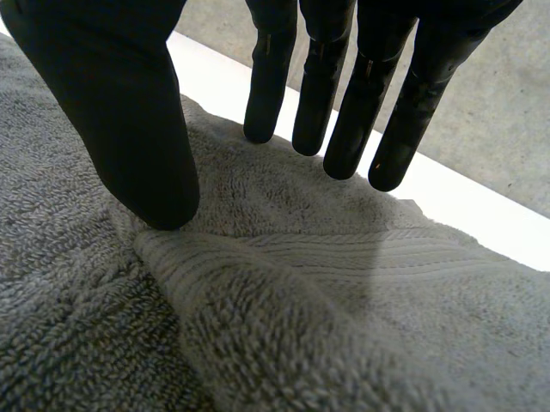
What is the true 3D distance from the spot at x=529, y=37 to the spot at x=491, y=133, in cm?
13.1
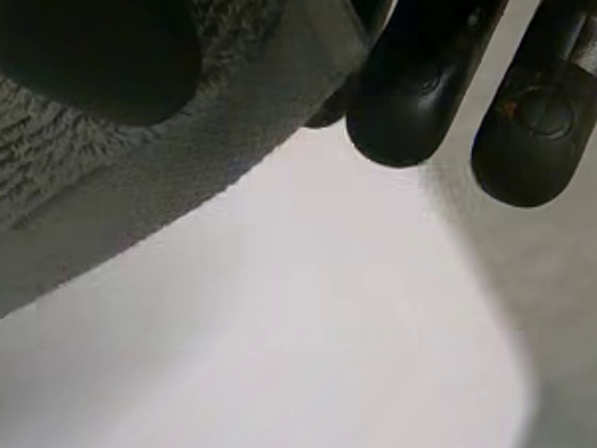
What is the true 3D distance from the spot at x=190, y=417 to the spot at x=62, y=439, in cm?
7.6
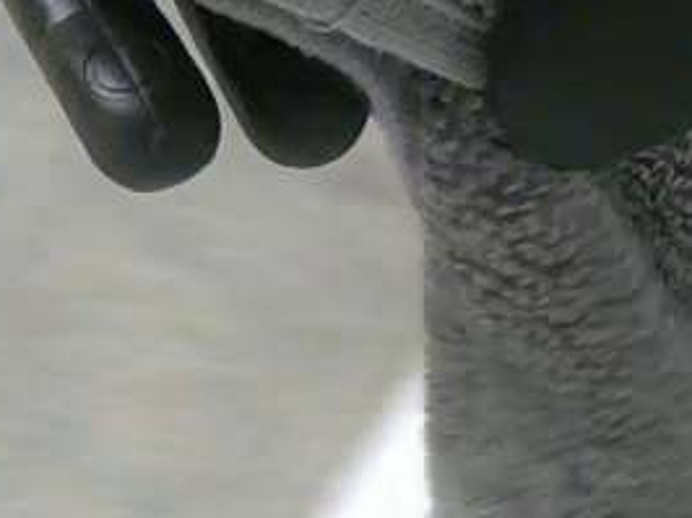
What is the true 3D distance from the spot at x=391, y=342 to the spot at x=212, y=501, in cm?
14.8
